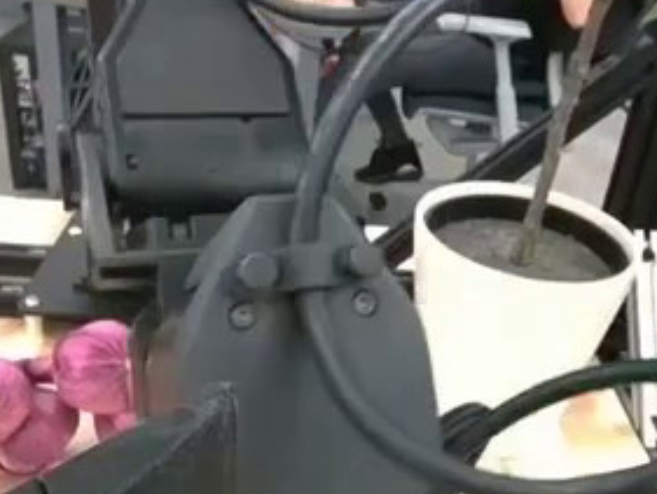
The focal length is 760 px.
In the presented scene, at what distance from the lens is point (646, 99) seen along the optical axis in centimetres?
48.6

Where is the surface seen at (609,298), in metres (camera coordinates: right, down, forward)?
(0.152, 0.028, 0.397)

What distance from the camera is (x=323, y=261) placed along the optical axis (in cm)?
16.8

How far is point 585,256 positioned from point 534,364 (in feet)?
0.275

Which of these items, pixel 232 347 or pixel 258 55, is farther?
pixel 258 55

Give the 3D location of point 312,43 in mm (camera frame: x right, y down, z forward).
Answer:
(-5, -68, 259)

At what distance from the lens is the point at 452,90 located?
6.869 ft

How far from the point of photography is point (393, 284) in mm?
174

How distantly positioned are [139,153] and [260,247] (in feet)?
0.255

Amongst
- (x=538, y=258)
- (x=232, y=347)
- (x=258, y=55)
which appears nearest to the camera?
(x=232, y=347)

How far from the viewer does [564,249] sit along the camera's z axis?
1.507ft

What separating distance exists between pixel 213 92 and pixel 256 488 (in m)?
0.131

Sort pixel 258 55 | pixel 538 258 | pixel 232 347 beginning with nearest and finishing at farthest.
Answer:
pixel 232 347 → pixel 258 55 → pixel 538 258

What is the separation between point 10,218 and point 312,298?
0.569 meters

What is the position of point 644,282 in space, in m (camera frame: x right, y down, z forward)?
(0.222, 0.025, 0.514)

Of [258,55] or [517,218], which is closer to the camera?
[258,55]

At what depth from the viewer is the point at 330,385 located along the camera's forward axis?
163mm

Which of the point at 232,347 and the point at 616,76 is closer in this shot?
the point at 232,347

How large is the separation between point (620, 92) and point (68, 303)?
0.395 meters

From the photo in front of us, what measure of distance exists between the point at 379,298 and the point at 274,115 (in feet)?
0.319

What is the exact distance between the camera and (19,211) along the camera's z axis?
0.685 metres

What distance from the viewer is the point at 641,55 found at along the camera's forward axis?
18.45 inches

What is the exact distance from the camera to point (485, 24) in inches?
75.98
